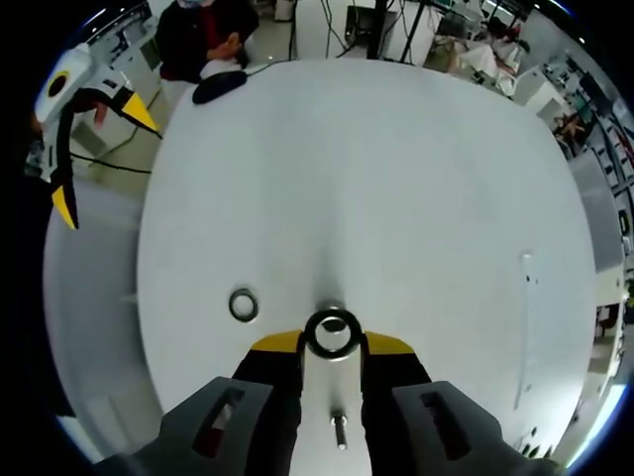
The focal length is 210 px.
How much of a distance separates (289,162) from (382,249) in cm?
15.1

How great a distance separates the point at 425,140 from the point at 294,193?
0.208 metres

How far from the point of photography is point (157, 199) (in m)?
0.230

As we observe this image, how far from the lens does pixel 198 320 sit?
19.6 cm

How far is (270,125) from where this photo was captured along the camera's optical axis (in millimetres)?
258

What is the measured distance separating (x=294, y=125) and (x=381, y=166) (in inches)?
5.19

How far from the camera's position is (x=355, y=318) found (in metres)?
0.124

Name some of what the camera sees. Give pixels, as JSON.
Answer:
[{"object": "white strip", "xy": [524, 328]}, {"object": "large washer", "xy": [332, 332]}]

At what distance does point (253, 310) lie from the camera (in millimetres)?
201

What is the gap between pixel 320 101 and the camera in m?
0.271

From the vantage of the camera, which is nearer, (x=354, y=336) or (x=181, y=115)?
(x=354, y=336)

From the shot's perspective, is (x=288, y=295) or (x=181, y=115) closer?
(x=288, y=295)

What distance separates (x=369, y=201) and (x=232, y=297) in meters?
0.185

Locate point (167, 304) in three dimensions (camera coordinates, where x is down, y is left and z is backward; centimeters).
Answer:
(7.7, 19.3, -19.8)

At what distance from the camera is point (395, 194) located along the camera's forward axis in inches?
9.24

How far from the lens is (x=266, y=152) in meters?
0.246

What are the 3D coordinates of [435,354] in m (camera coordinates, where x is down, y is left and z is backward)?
(0.128, -0.126, -0.192)

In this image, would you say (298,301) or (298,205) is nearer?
(298,301)
